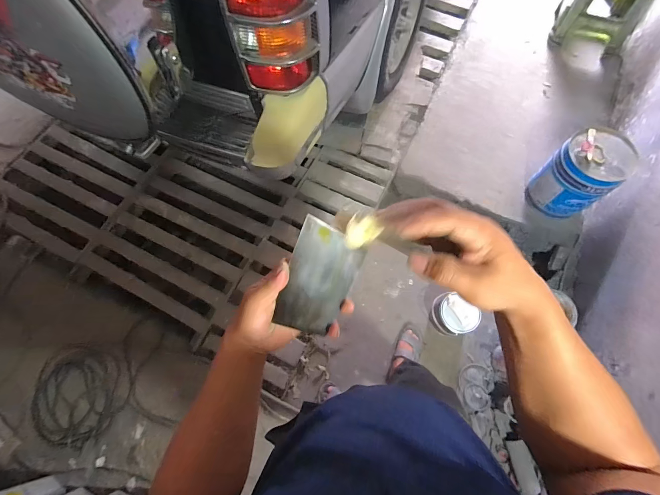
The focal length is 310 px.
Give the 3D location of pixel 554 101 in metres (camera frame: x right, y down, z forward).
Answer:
(1.364, -0.886, 1.877)

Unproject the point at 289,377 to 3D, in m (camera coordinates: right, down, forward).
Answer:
(-0.170, 0.558, 1.354)

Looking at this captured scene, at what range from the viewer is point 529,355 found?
283 millimetres

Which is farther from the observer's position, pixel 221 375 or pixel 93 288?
pixel 93 288

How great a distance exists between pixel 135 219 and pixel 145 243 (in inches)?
5.34

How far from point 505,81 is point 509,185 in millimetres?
952

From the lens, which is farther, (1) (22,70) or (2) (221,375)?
(1) (22,70)

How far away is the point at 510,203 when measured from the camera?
1631 millimetres

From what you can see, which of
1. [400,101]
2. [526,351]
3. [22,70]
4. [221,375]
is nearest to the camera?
[526,351]

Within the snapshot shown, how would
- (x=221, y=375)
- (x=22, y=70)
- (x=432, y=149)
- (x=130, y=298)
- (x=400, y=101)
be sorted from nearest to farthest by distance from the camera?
(x=221, y=375), (x=22, y=70), (x=130, y=298), (x=432, y=149), (x=400, y=101)

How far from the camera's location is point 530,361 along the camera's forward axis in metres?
0.284

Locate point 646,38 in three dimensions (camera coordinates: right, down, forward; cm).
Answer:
(193.7, -127.8, 188.8)

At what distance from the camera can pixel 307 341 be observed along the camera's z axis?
1.388 m

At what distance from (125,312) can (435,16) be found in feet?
9.044

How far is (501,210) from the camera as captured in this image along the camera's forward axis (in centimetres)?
159.4

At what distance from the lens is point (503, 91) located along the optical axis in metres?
2.032

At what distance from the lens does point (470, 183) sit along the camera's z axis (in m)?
1.634

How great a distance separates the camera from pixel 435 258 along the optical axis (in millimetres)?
249

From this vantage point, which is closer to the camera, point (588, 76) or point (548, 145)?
point (548, 145)

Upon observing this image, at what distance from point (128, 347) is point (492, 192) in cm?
190.7

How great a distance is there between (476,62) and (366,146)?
1031mm

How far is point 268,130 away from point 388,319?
2.967 feet

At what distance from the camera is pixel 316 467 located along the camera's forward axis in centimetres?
30.7
